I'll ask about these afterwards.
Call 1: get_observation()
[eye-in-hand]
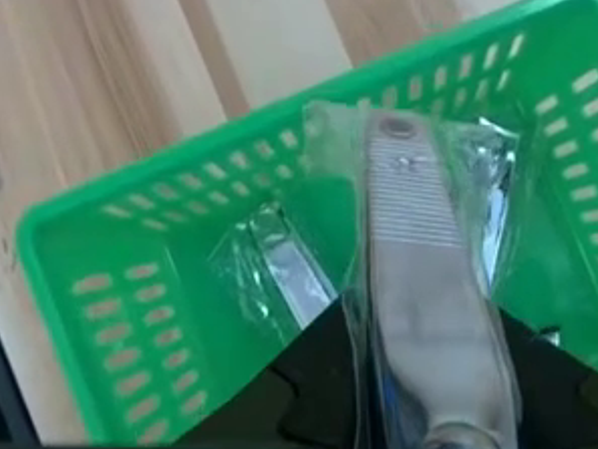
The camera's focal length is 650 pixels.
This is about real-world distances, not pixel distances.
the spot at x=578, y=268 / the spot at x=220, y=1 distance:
143 mm
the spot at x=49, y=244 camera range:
163 mm
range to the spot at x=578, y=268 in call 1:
196 mm
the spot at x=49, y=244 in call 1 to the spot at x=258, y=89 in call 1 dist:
84 mm
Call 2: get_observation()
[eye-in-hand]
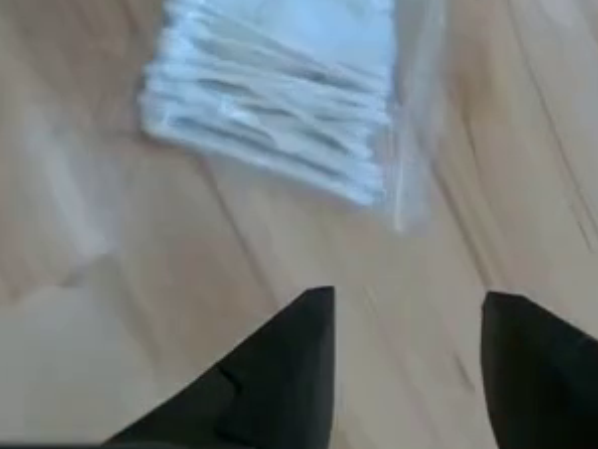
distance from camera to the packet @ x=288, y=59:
196 mm
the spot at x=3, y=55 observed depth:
172 mm
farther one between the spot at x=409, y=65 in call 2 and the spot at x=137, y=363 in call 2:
the spot at x=409, y=65 in call 2
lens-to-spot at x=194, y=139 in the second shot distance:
184 mm
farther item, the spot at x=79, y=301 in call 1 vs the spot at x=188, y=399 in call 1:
the spot at x=188, y=399 in call 1
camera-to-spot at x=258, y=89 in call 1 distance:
212 mm
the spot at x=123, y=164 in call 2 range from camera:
182 mm
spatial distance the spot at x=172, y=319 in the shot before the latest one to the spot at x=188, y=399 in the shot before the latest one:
24 mm
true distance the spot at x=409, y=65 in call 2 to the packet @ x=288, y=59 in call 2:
60 mm
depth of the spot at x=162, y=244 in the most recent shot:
183 mm
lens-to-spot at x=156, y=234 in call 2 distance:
182 mm
